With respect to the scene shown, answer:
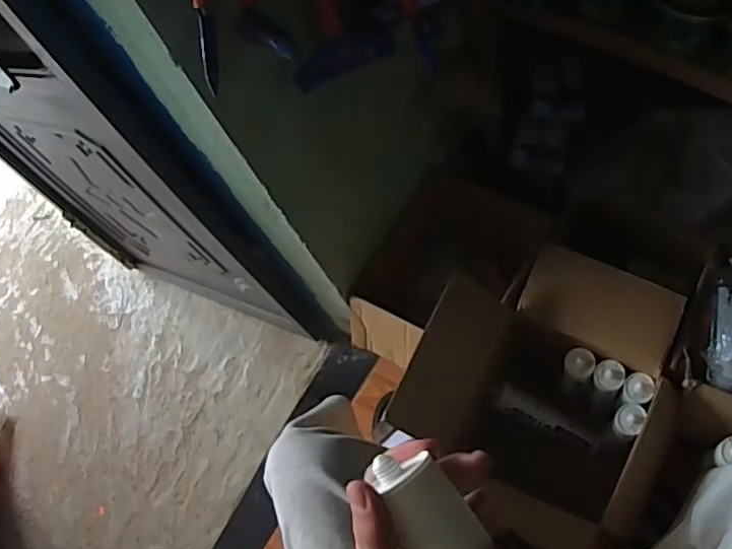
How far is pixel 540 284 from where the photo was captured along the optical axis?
920 millimetres

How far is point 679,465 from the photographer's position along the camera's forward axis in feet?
2.914

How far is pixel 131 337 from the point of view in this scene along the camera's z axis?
4.637 feet

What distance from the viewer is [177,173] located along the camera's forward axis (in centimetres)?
78.7

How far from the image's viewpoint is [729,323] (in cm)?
82.5

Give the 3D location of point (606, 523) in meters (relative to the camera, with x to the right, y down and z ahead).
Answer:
(0.331, 0.339, 0.766)

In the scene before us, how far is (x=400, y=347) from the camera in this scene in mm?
1010

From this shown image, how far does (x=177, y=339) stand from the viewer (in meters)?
1.390

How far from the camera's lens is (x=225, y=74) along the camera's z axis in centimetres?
56.3

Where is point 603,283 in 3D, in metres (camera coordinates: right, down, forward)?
(0.353, 0.007, 0.885)

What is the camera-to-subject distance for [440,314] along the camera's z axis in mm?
873

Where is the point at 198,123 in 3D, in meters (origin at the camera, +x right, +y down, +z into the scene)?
(-0.180, -0.165, 0.640)
